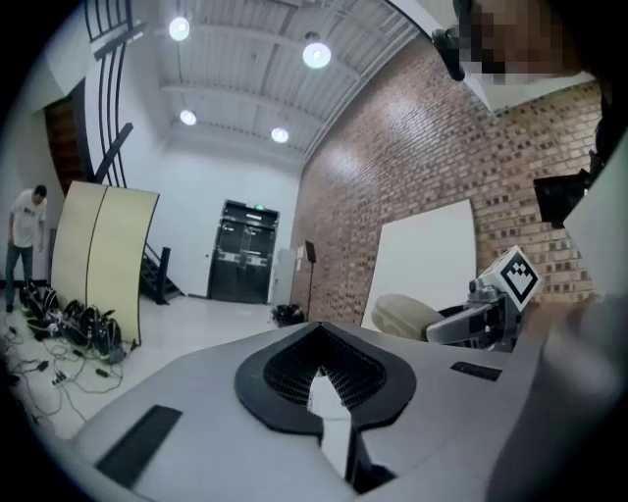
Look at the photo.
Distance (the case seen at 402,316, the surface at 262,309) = 15 ft
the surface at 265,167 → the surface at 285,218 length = 7 ft
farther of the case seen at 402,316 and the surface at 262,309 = the surface at 262,309
